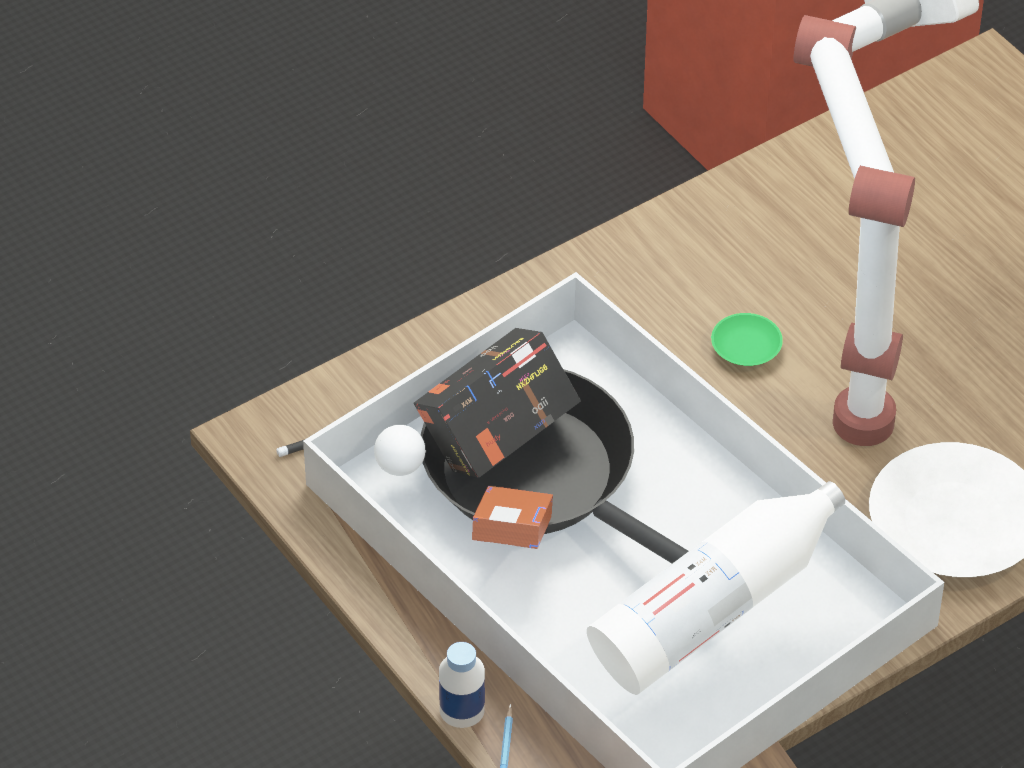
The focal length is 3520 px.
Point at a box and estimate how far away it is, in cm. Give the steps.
Pixel: (512, 517)
Edge pixels: (475, 512), (548, 522)
Size in the image = √((548 − 475)² + (522 − 512)²) = 74 px
True size ≈ 8.0 cm
Distance from the camera = focal length × true size / size in the image = 3520 × 8.0 / 74 = 380.5 cm
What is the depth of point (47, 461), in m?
4.800
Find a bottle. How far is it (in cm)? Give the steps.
Pixel: (710, 587)
Edge pixels: (604, 667), (840, 490)
Size in the image = √((840 − 604)² + (667 − 490)²) = 295 px
True size ≈ 31.9 cm
Distance from the camera = focal length × true size / size in the image = 3520 × 31.9 / 295 = 380.6 cm
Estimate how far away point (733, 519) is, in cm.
373.1
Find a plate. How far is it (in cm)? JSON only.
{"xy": [953, 508], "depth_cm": 392.2}
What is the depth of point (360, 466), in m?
3.961
